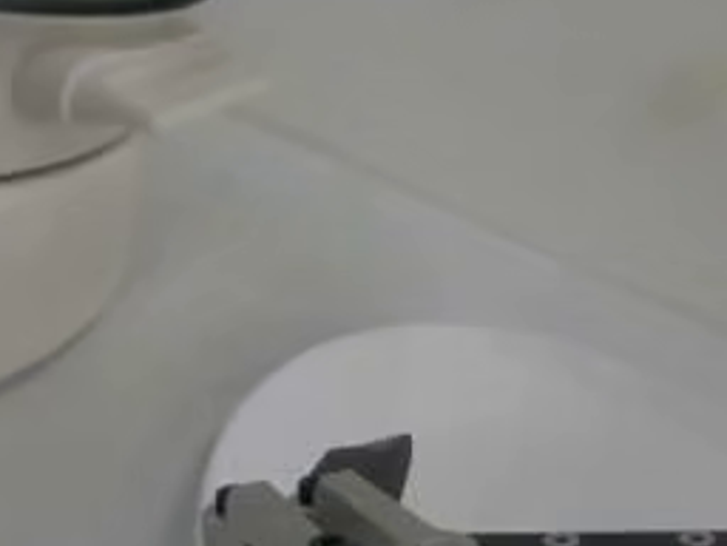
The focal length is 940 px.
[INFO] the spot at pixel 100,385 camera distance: 38.8 cm
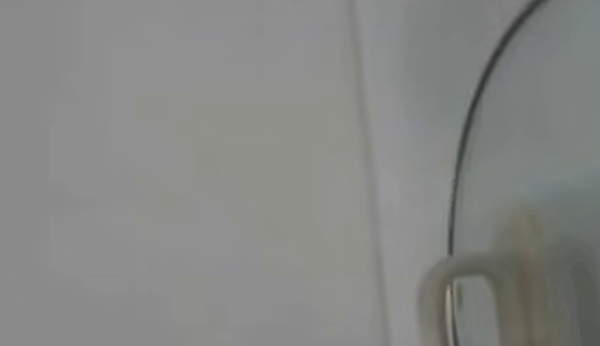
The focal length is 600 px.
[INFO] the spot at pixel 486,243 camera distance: 32.2 cm
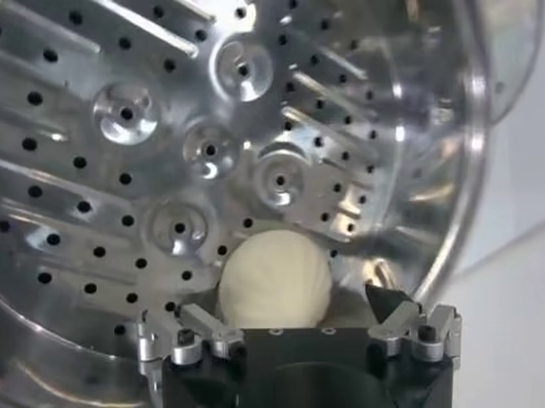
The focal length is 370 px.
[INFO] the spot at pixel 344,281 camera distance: 27.2 cm
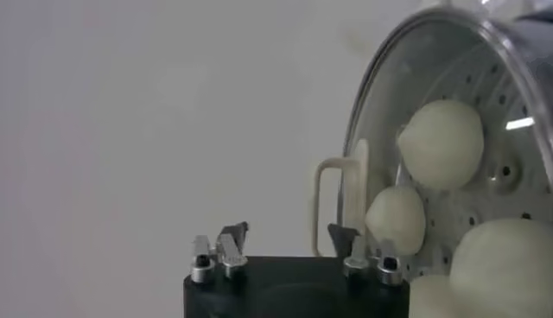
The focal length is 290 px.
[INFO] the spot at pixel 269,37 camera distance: 58.3 cm
